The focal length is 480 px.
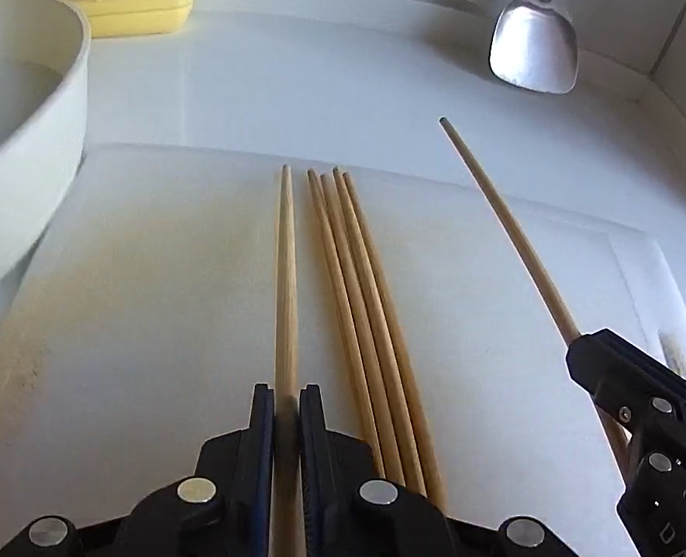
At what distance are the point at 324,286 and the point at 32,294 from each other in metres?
0.138

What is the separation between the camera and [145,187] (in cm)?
23.8

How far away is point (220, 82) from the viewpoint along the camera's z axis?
12.82 inches

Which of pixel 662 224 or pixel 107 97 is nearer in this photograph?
pixel 107 97

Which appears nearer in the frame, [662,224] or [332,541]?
[332,541]

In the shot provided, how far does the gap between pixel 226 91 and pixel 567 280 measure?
0.861ft

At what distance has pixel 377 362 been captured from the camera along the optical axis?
196 mm

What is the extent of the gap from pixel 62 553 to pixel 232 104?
0.304 m

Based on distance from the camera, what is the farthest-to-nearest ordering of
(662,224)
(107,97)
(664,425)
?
1. (662,224)
2. (107,97)
3. (664,425)

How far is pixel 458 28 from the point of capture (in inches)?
17.37

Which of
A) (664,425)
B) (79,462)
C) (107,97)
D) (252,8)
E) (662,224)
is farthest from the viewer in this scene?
(252,8)

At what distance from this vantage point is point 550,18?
1.202 feet

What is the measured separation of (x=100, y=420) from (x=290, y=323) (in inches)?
3.39

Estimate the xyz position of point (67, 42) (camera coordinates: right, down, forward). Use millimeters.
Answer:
(-175, -156, 244)

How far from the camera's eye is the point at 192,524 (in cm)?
6.9

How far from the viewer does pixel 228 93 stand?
1.044 feet

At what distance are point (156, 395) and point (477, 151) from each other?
0.270 metres

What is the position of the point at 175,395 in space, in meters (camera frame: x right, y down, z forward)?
(-0.065, 0.046, 0.175)

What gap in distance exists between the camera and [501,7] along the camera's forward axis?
0.420 metres

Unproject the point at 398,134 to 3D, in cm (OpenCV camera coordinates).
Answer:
(4.0, -10.0, 32.0)

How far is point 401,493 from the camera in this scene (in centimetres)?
8.0

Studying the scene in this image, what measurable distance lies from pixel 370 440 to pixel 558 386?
103mm

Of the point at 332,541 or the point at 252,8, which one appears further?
the point at 252,8
